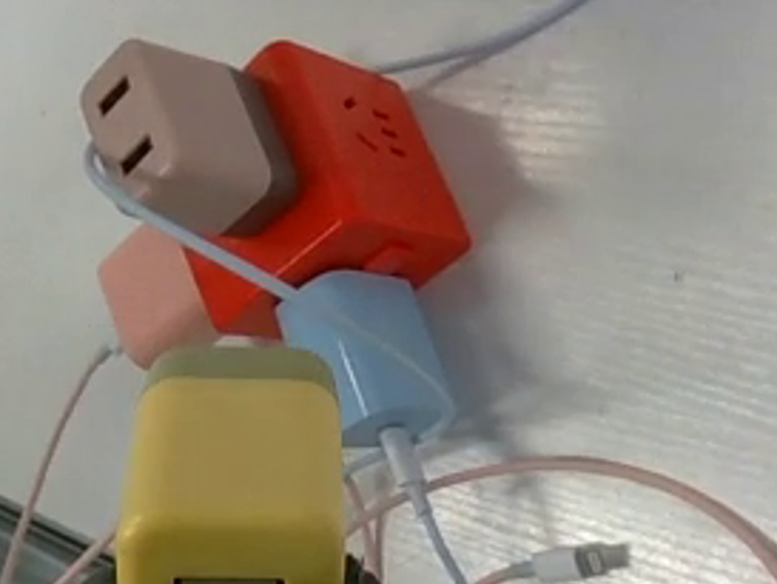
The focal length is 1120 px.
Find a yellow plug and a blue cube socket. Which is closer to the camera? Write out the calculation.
Yellow plug: pixel (229, 528), depth ≈ 12.5 cm
Blue cube socket: pixel (379, 391), depth ≈ 29.3 cm
Depths: 12.5 < 29.3
Closer: yellow plug
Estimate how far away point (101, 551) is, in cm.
44.5
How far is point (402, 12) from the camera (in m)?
0.340
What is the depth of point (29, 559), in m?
0.477
